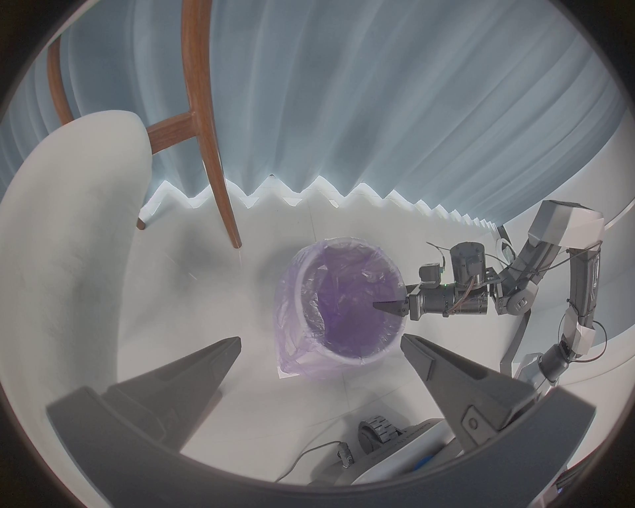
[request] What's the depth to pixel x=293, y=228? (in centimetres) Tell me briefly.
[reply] Relative to the camera, pixel x=293, y=228 sits at a depth of 60.0 centimetres.
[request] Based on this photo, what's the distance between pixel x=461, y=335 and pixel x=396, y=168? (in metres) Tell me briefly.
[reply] The 3D distance between pixel x=461, y=335 and pixel x=396, y=168 comes to 0.842 metres.
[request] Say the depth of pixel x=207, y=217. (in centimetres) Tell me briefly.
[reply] The camera sees pixel x=207, y=217 at a depth of 52.0 centimetres.
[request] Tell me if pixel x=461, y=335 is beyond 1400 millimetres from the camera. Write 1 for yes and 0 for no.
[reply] 0
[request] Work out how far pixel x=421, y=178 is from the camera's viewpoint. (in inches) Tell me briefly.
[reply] From the viewpoint of this photo, pixel x=421, y=178 is 27.8 inches away.
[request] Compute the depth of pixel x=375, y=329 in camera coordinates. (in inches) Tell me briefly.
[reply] In camera coordinates, pixel x=375, y=329 has a depth of 11.9 inches.
